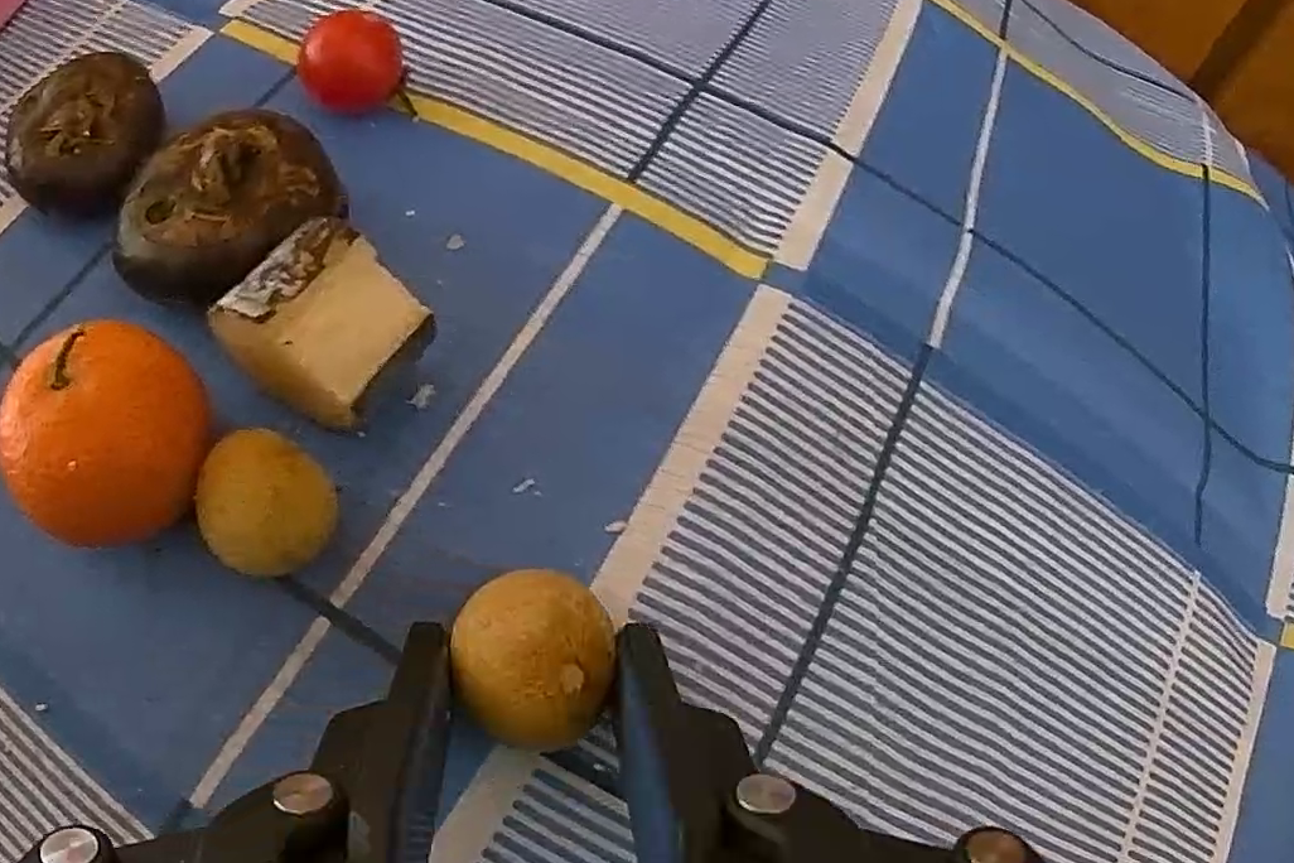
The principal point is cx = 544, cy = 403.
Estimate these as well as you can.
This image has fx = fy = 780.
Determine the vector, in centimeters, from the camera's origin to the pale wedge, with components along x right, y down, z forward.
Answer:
(-3.4, -1.9, 12.1)
